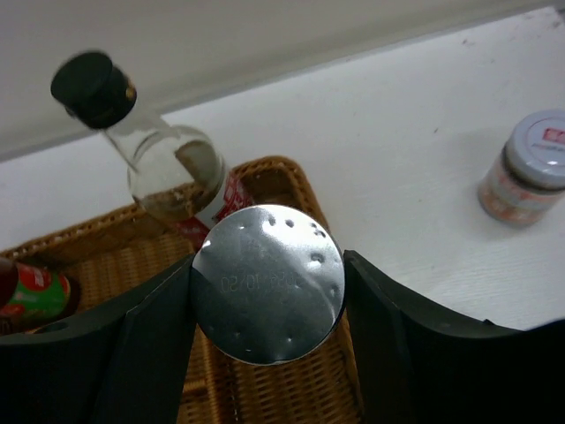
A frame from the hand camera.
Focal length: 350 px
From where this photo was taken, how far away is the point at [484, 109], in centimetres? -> About 39.0cm
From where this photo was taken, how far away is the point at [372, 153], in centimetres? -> About 39.9cm
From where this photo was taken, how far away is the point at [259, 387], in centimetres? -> About 31.6cm
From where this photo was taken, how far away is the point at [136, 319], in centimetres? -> About 8.3cm
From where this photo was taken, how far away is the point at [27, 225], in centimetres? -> About 47.3cm
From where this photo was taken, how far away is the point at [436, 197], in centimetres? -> About 36.1cm
